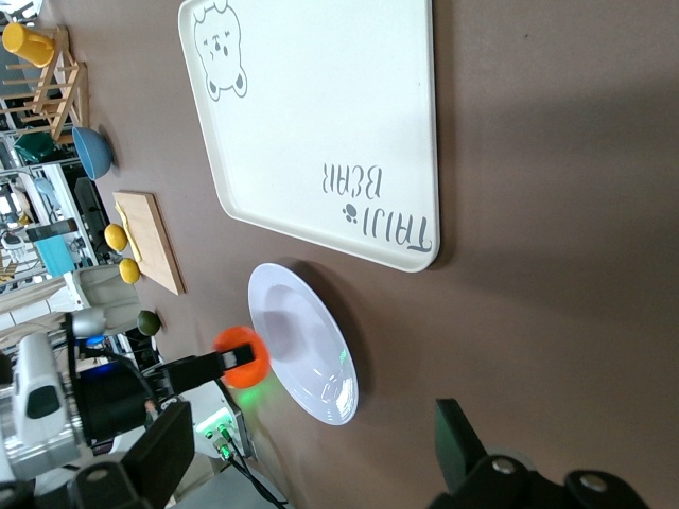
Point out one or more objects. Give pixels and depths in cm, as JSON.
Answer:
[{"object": "orange", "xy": [245, 375], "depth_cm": 55.3}, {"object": "plate", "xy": [309, 344], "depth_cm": 53.7}]

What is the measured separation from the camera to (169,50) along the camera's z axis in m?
0.578

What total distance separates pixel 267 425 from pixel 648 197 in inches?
30.87

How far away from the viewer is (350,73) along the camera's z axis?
33.2 centimetres

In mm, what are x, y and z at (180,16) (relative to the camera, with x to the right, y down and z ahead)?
(-194, -288, 489)

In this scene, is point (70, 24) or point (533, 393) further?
point (70, 24)

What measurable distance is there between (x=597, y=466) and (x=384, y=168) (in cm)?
26.8

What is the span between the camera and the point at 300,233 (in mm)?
464

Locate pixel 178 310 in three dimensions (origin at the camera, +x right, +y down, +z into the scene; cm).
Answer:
(-42.2, 14.0, 105.7)

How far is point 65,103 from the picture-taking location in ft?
3.316

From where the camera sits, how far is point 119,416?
16.38 inches

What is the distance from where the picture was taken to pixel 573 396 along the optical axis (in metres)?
0.280

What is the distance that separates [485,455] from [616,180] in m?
0.177

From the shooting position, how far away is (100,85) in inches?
35.42

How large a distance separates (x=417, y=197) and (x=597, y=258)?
0.436 ft

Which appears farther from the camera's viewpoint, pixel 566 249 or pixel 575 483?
pixel 566 249

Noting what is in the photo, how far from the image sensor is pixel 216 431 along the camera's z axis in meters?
0.940

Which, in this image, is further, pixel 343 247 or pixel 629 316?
pixel 343 247
